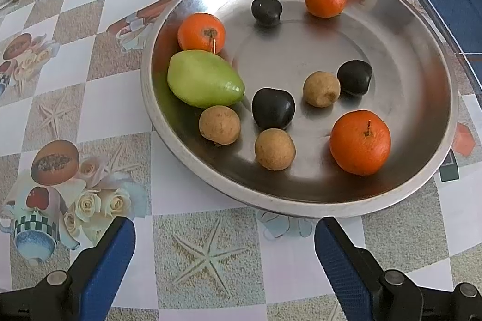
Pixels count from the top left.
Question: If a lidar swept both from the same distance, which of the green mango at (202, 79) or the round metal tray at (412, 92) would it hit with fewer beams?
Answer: the green mango

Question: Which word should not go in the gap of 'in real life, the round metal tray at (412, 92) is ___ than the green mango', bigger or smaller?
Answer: smaller

